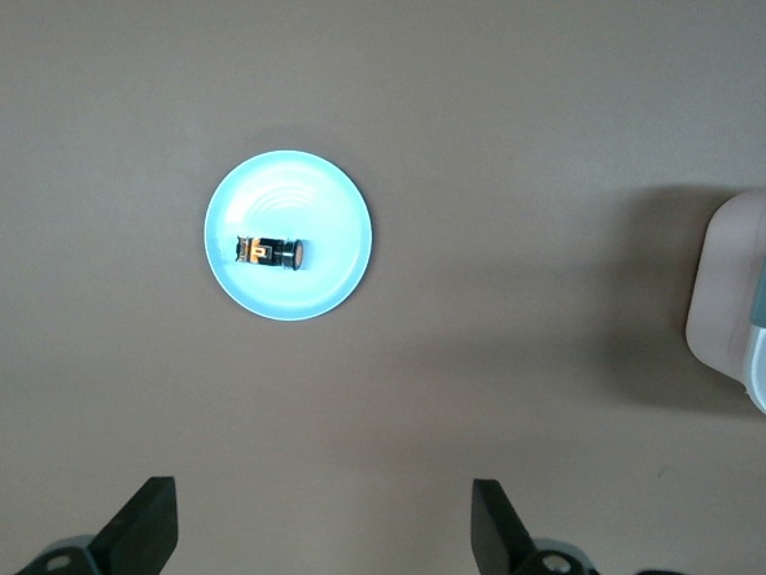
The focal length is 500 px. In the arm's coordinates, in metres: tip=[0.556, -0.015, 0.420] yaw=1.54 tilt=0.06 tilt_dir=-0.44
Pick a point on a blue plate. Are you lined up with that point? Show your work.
Blue plate: pixel (292, 195)
Going straight down, the gripper lands at: (355, 318)
Error right in the image: about -0.068 m
Error up in the image: about 0.141 m
Image right, in the arm's axes = (cos(yaw), sin(yaw)) = (cos(1.54), sin(1.54)) = (0.031, 1.000)
Image up, in the arm's axes = (-sin(yaw), cos(yaw)) = (-1.000, 0.031)
Move = error right * image right + error up * image up = -0.068 * (0.031, 1.000) + 0.141 * (-1.000, 0.031) = (-0.143, -0.064) m
New position = tip + move = (0.556, -0.015) + (-0.143, -0.064) = (0.413, -0.079) m
Length of the move = sqrt((-0.143)^2 + (-0.064)^2) = 0.157 m
Lined up (within 0.02 m)? 0.157 >= 0.02, so no
